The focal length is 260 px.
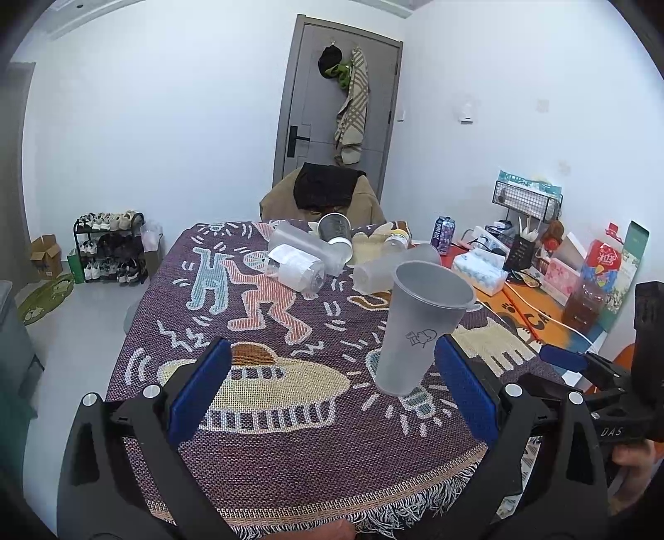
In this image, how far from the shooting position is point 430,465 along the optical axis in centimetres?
19.2

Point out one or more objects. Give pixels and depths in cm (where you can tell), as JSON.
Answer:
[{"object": "labelled bottle", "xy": [297, 270], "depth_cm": 43.6}, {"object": "wire rack", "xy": [527, 200]}, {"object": "patterned cloth", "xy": [257, 436], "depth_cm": 20.8}, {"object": "chair", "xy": [328, 195], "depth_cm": 116.5}, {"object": "tall frosted grey cup", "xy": [419, 328], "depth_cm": 21.9}]

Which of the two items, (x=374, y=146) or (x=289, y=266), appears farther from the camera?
(x=374, y=146)

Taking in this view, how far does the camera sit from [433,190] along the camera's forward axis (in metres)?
1.462

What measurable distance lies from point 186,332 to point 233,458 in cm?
20.2

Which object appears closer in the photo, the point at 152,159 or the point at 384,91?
the point at 152,159

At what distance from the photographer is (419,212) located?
1.617 m

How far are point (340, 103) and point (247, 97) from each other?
27.28 inches

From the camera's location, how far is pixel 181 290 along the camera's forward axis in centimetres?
39.0

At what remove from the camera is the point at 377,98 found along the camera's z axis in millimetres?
1697

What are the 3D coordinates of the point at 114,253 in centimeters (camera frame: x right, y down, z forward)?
(-166.0, -10.0, 142.0)

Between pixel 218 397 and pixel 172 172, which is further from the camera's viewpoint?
pixel 172 172

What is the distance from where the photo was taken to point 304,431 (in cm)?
22.2

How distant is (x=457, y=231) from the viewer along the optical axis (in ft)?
4.262

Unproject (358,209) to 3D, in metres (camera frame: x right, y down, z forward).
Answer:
(0.116, -0.249, 1.100)

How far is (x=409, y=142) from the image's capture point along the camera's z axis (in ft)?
5.408

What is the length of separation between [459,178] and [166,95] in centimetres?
202.9

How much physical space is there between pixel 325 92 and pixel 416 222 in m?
1.173
